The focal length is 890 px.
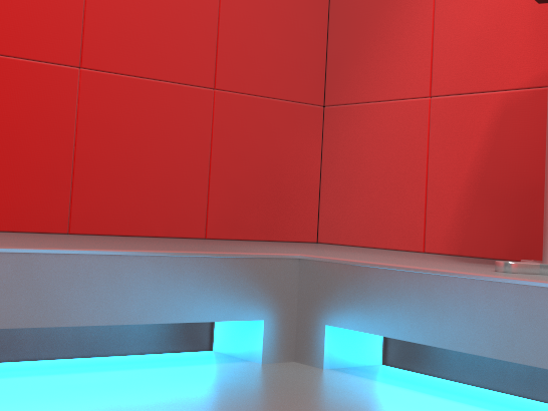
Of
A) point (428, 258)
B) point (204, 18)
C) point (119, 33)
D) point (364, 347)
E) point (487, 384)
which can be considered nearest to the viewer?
point (487, 384)

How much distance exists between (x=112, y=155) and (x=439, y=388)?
4.16ft

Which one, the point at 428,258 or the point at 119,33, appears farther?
the point at 119,33

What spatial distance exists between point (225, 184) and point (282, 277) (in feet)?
3.05

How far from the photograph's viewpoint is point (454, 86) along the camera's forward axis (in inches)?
111

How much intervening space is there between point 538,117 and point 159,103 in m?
1.15

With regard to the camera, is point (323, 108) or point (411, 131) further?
point (323, 108)

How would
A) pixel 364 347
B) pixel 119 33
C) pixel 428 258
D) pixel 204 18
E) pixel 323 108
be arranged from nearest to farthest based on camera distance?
pixel 364 347 < pixel 428 258 < pixel 119 33 < pixel 204 18 < pixel 323 108

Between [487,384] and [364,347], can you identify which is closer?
[487,384]

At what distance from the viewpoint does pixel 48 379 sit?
1731mm

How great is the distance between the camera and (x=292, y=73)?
3.17 m

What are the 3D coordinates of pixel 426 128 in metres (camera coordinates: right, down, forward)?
(0.49, -0.25, 2.89)

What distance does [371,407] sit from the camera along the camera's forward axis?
5.52 ft

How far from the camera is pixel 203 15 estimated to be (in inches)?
115

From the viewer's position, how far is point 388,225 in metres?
3.00

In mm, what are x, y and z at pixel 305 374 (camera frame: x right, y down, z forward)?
(68, 368, 1983)

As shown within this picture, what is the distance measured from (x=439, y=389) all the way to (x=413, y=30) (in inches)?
56.0

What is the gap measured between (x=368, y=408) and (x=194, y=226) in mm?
1348

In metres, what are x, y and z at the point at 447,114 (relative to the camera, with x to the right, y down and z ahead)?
(0.54, -0.29, 2.83)

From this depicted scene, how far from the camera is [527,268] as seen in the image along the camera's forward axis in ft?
6.35

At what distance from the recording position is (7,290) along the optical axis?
5.49 feet

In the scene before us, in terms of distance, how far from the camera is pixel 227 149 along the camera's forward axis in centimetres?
299

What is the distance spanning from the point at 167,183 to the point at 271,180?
433mm
